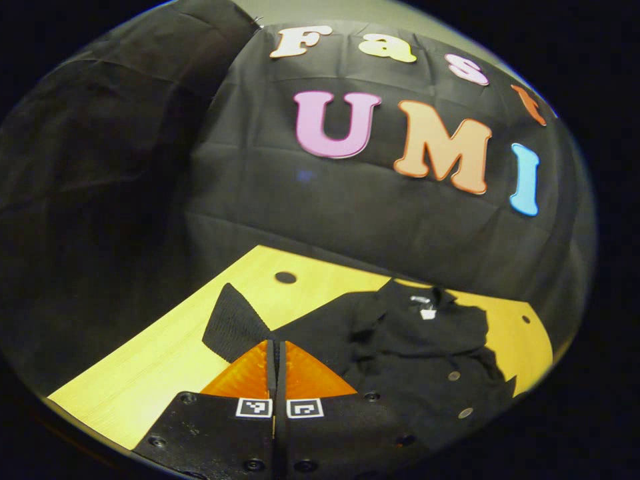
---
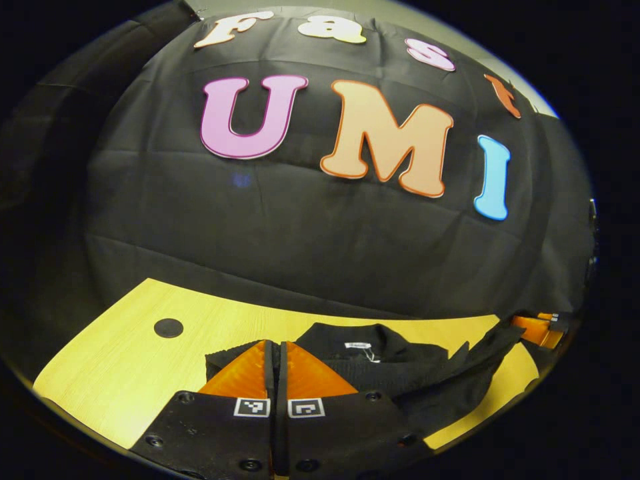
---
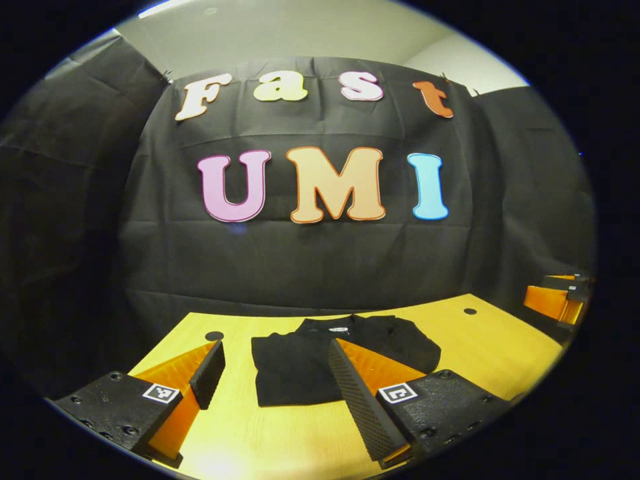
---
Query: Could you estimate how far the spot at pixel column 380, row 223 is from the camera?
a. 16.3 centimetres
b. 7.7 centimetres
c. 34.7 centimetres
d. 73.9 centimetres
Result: d
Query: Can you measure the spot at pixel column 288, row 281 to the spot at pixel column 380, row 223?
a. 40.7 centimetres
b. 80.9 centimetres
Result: a
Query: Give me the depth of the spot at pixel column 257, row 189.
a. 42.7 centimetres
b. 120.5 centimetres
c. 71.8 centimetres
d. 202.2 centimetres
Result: c
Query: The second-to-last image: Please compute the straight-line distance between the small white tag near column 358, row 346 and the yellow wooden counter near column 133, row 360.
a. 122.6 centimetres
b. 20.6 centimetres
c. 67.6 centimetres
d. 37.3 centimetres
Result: d
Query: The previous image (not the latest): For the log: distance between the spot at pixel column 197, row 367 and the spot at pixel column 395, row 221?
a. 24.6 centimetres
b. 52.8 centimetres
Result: b
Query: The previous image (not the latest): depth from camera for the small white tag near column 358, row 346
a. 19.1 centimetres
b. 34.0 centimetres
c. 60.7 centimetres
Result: b
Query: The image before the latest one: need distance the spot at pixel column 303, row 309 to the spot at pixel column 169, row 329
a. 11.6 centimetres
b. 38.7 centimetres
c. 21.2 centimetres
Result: b
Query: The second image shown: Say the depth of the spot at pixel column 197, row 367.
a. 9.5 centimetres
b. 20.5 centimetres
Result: b
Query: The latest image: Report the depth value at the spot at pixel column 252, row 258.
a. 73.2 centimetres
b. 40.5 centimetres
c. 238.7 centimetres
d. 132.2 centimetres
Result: a
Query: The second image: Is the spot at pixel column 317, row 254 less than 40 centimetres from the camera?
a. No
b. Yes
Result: a
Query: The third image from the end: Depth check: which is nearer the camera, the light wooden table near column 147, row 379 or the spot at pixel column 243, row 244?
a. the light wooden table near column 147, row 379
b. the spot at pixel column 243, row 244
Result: a
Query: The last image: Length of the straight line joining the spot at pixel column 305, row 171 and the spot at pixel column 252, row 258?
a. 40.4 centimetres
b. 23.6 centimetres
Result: a
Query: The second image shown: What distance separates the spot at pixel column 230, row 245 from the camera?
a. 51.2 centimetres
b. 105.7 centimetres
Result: a
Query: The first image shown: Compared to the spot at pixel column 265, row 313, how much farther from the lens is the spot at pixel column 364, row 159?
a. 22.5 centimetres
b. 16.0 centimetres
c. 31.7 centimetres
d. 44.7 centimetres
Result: c
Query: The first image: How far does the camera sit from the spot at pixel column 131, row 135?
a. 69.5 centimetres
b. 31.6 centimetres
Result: b
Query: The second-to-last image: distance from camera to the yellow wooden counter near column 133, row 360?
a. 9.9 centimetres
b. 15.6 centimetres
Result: b
